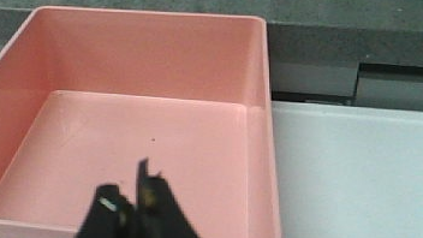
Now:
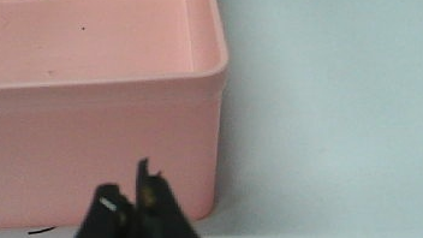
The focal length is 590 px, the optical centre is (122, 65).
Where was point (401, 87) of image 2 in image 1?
out of view
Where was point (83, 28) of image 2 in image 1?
[153, 138]
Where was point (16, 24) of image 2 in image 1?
[94, 125]
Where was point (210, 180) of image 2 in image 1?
out of view
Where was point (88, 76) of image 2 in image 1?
hidden
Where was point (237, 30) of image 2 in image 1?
[290, 164]
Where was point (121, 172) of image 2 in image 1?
out of view
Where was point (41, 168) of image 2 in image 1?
out of view
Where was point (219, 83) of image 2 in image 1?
out of view
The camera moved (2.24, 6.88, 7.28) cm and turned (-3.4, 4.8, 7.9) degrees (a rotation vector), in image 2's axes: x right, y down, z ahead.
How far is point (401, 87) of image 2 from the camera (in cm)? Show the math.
Same point in image 1: out of view, so can't triangulate
Depth: about 40.7 cm
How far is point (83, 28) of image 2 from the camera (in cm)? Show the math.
Same point in image 1: (153, 138)
Lens distortion: small
With the camera's turn undone = (153, 138) rotated by (3.4, -4.8, -7.9) degrees = (111, 101)
Shift in y = 101 - 28 = 73 px
Pixels from centre = 101 - 65 = 36 px
Depth = (focal length * move down - pixels from centre * move ahead) / shift = (590 * 6.88 - 36 * 7.28) / 73 = (4059.2 - 262.08) / 73 = 3797.12 / 73 = 52.0 cm
